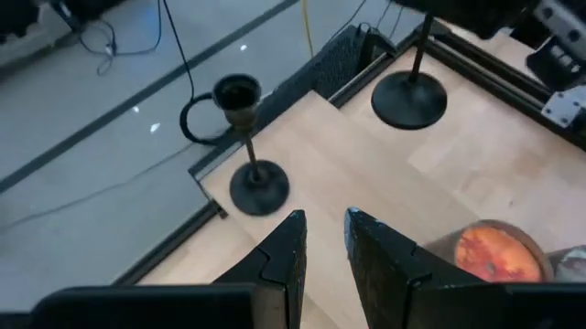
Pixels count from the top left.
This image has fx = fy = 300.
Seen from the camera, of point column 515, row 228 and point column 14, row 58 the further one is point column 14, row 58.
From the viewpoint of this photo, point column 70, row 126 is 1.55 metres away.
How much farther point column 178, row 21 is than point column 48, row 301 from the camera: 1.88 metres.
